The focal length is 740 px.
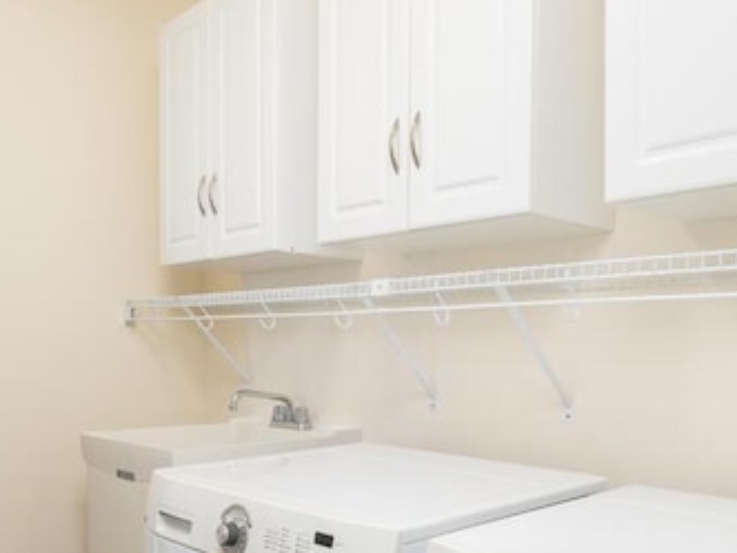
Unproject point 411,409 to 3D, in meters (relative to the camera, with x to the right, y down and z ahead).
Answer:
(0.13, 0.39, 2.14)

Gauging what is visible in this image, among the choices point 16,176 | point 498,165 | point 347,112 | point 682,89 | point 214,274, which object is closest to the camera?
point 682,89

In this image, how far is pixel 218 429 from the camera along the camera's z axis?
2.55m

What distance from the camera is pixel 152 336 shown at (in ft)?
9.08

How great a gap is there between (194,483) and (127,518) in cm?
78

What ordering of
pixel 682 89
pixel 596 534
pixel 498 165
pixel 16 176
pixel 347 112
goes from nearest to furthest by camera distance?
pixel 596 534, pixel 682 89, pixel 498 165, pixel 347 112, pixel 16 176

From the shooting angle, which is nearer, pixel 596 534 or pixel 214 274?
pixel 596 534

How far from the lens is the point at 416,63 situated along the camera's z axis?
1763 millimetres

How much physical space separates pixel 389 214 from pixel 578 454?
732 millimetres

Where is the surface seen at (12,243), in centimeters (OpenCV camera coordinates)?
(-116, -10, 244)

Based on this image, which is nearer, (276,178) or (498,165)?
(498,165)

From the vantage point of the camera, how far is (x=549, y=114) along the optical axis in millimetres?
1577

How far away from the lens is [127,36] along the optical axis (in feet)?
9.20

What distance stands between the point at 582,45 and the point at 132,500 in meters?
1.67

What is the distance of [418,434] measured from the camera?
2.11 metres

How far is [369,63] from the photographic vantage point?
6.16 feet

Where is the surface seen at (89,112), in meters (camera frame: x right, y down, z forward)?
(-0.97, -0.56, 2.67)

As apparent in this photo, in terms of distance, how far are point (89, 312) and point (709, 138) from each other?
6.78 ft

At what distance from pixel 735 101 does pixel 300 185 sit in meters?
1.21

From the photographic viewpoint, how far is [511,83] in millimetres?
1569

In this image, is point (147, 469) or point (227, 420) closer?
point (147, 469)

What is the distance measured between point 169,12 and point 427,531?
2.43 m

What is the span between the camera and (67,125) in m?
2.61
